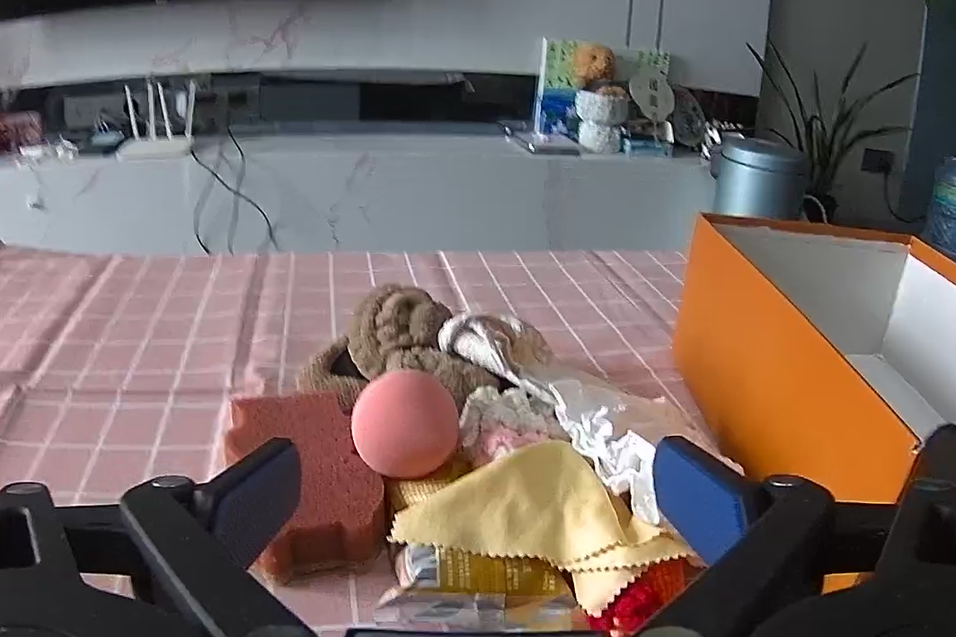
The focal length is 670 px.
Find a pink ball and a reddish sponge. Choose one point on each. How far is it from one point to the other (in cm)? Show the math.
Pink ball: pixel (402, 421), depth ~ 30.4 cm
Reddish sponge: pixel (320, 477), depth ~ 30.8 cm
Difference in the image plane ~ 5.0 cm
Depth difference = 30.8 - 30.4 = 0.4 cm
Total distance = sqrt(difference in the image plane**2 + depth difference**2) = sqrt(5.0**2 + 0.4**2) = 5.0 cm
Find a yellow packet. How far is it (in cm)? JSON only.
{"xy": [482, 571], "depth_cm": 25.9}
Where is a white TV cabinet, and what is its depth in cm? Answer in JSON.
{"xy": [295, 190], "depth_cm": 158.6}
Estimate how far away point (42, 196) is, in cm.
145.6
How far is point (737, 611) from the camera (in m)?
0.07
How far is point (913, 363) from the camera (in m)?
0.46
